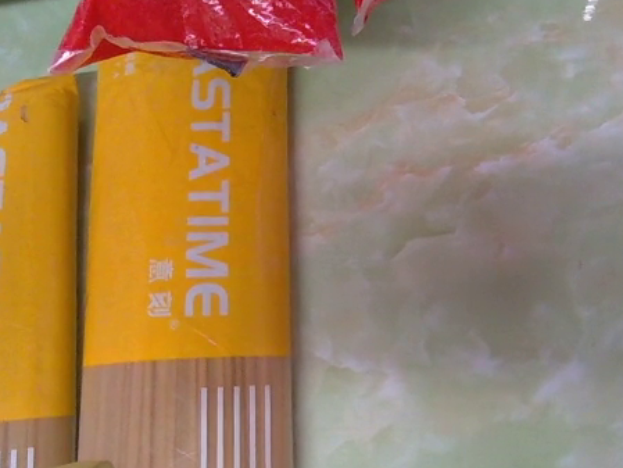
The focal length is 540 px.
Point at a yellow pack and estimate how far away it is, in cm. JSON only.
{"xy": [3, 153], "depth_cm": 22.6}
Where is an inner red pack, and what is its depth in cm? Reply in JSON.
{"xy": [231, 0], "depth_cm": 15.1}
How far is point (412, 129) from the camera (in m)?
0.23
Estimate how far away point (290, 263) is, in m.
0.23
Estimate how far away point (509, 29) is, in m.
0.23
